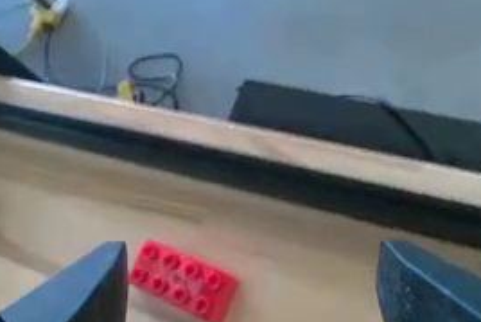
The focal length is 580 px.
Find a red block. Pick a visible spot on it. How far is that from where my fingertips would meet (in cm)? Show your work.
Where the fingertips would meet: pixel (259, 262), depth ≈ 10.9 cm
Red block: pixel (178, 277), depth ≈ 36.7 cm
Ahead = object depth - fingertip depth = 36.7 - 10.9 = 25.8 cm
Right of the fingertips ≈ -2.6 cm
Down from the fingertips ≈ 5.4 cm
Straight-line distance = √(ahead² + right² + down²) = √(25.8² + (-2.6)² + 5.4²) = 26.5 cm
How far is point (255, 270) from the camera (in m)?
0.374
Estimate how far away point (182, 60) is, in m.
1.560
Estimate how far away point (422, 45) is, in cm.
133.7
